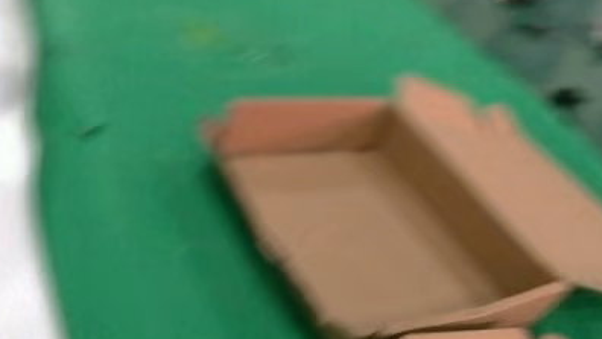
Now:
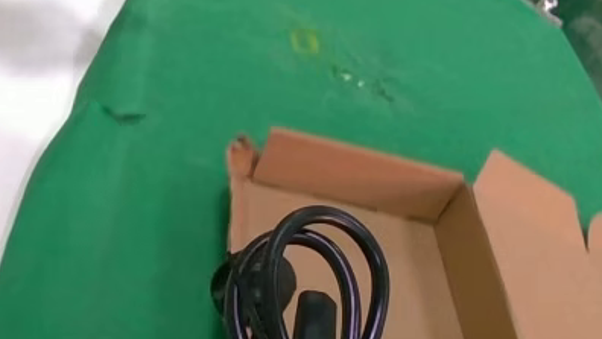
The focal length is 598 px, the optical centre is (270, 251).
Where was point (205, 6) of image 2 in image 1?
[100, 25]
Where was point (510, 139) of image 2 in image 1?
[394, 70]
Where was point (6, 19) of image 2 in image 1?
out of view
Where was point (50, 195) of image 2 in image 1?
[65, 215]
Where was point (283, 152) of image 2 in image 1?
[244, 121]
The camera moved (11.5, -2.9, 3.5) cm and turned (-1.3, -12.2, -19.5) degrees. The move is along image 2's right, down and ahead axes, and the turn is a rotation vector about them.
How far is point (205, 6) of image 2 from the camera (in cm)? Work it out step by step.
In image 1: (100, 25)
Lens distortion: small
Without the rotation = (100, 25) rotated by (1.3, 12.2, 19.5) degrees = (313, -7)
Shift in x = 313 - 205 = 108 px
Pixels from centre = 313 - 270 = 43 px
Depth = (focal length * move right - pixels from centre * move ahead) / shift = (598 * 11.5 - 43 * 3.5) / 108 = (6877 - 150.5) / 108 = 6726.5 / 108 = 62.3 cm
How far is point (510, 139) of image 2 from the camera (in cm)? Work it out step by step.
In image 1: (394, 70)
Lens distortion: small
Without the rotation = (394, 70) rotated by (1.3, 12.2, 19.5) degrees = (597, 119)
Shift in x = 597 - 510 = 87 px
Pixels from centre = 597 - 270 = 327 px
Depth = (focal length * move right - pixels from centre * move ahead) / shift = (598 * 11.5 - 327 * 3.5) / 87 = (6877 - 1144.5) / 87 = 5732.5 / 87 = 65.9 cm
